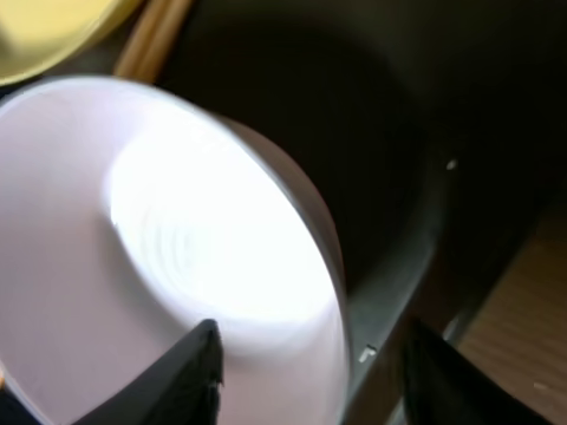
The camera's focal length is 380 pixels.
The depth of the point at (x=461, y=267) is 5 inches.
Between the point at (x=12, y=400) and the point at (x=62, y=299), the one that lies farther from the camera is the point at (x=12, y=400).
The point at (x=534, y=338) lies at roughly 4 inches from the camera.
